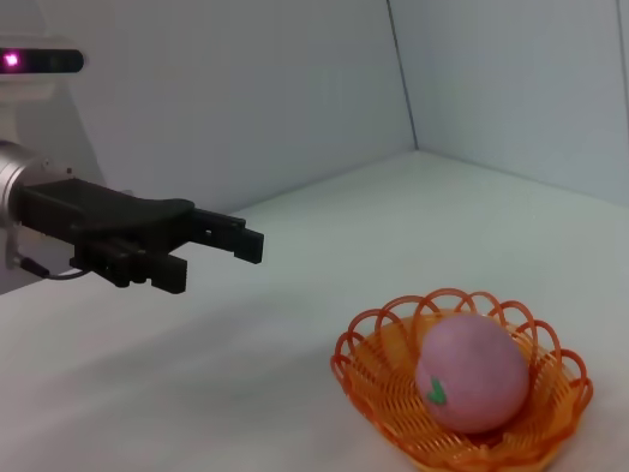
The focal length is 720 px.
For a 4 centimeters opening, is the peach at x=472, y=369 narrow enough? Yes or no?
no
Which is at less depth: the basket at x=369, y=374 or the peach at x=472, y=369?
The closer one is the peach.
